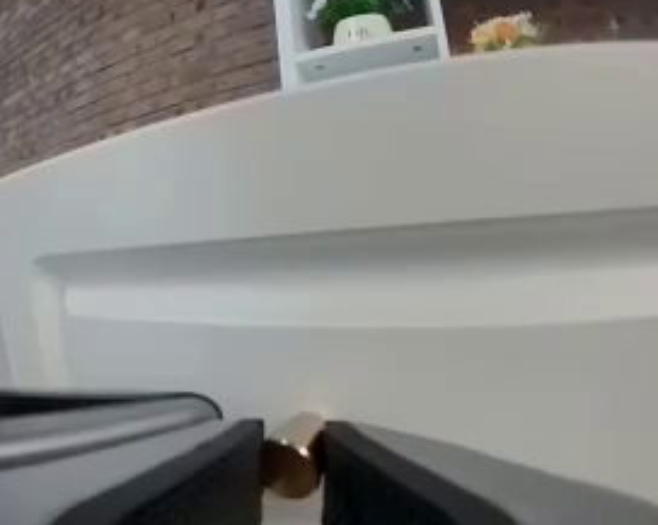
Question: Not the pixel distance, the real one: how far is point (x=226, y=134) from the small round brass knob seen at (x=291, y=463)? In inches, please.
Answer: 4.2 in

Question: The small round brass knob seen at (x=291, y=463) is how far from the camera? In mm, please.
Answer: 103 mm

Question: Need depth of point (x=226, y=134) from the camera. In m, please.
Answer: 0.115 m

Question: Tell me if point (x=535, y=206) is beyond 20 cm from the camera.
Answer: no

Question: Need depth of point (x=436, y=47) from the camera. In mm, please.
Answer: 576 mm

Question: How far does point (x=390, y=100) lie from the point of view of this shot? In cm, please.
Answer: 10.6 cm

